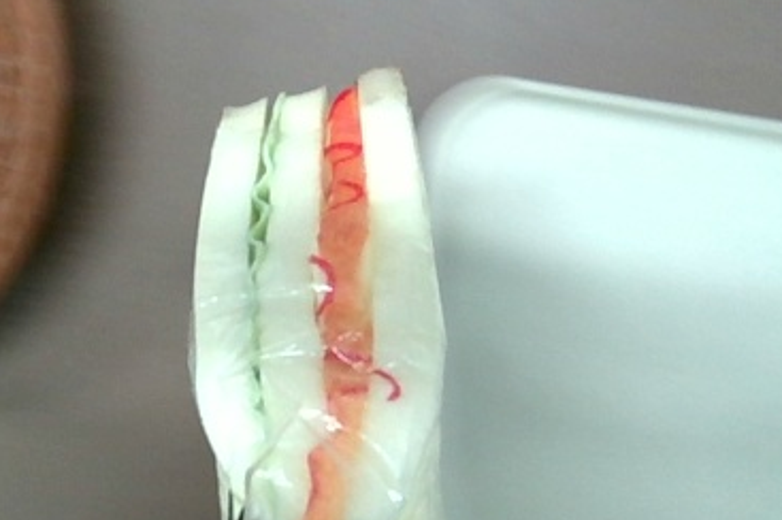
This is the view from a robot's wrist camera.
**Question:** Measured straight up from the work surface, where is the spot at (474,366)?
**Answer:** around 0.0 cm

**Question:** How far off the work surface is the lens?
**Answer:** around 35.9 cm

